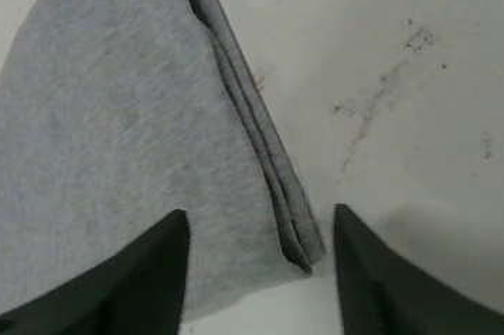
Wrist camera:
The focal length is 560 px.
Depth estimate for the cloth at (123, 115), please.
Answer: 25.0 centimeters
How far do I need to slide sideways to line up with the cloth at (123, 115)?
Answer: 6.4 centimeters left
